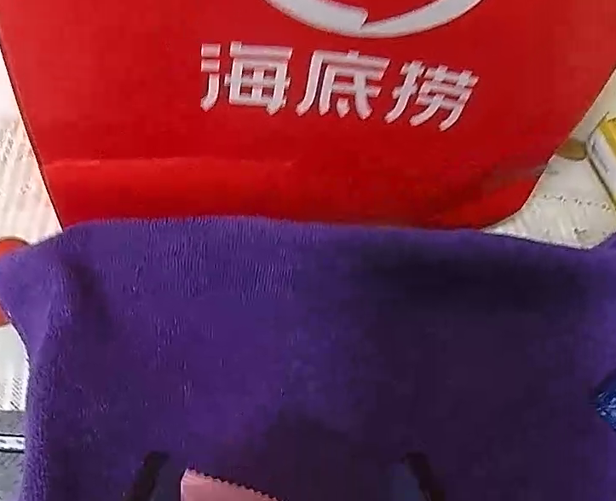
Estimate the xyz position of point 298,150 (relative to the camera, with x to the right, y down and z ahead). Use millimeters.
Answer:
(-3, -39, 200)

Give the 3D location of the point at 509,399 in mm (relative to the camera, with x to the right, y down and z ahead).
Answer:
(87, 61, 207)

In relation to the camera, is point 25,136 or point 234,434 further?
point 25,136

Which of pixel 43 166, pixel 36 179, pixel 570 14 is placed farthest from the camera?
pixel 36 179

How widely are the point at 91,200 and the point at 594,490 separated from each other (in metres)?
0.25

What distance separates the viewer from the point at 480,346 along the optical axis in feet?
0.71

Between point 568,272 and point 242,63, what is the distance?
17.0cm

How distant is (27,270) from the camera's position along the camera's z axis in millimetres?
175

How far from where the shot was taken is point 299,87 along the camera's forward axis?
0.576 ft

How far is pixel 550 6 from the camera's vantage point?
0.15 metres

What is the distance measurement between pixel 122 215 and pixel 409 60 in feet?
0.43

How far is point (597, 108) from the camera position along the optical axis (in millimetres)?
346

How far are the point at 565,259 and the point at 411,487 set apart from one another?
16.7 cm

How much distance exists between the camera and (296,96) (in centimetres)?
17.9

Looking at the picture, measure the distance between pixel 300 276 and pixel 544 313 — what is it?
0.385ft

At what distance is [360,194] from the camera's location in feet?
0.72

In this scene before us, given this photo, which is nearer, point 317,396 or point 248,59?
point 248,59

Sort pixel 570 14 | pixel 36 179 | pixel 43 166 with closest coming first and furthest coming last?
pixel 570 14 → pixel 43 166 → pixel 36 179

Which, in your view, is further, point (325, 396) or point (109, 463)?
point (325, 396)

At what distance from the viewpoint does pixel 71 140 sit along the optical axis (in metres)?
0.18

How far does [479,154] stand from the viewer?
20.8 cm

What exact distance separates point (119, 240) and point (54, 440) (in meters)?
0.08

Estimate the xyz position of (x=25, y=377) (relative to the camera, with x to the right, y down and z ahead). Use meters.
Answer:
(-0.113, 0.047, 0.183)
